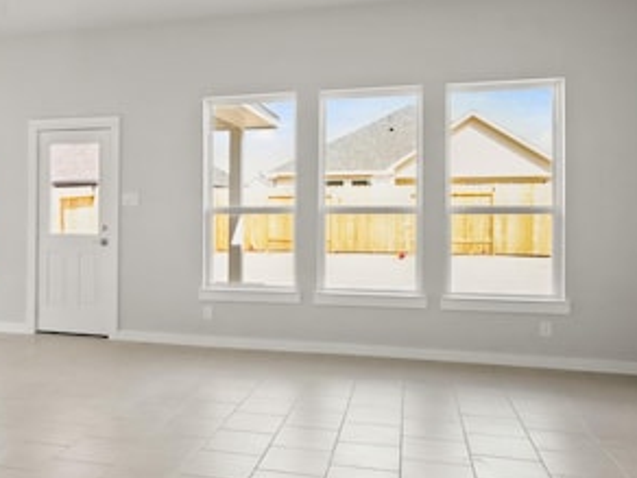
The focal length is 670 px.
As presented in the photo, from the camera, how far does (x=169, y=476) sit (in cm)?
293

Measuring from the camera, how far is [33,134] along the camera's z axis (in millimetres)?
6204

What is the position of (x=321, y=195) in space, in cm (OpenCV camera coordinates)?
(0, -38, 584)

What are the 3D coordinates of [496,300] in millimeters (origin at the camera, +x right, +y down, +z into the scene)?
(1361, 483, 5556)

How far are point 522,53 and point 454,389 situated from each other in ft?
8.80

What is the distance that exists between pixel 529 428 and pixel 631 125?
269 cm

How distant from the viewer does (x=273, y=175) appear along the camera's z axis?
19.5 ft

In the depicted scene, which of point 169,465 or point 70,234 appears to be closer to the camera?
point 169,465

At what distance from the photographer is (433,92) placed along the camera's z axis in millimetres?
5641

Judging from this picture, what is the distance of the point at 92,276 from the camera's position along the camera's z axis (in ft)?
20.2

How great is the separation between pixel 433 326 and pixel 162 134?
2893mm

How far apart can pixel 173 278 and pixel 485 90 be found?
3092 mm

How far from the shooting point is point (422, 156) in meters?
5.67

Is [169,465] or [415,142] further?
[415,142]

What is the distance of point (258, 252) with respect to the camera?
5.96 meters

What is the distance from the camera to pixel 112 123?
19.8 ft

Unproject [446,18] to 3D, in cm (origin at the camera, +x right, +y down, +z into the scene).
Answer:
(99, -178, 559)

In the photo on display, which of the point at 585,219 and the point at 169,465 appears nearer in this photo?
the point at 169,465

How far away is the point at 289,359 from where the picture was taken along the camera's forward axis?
18.0 feet

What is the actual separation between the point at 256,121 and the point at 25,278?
2742mm

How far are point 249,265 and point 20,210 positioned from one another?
2.38 m
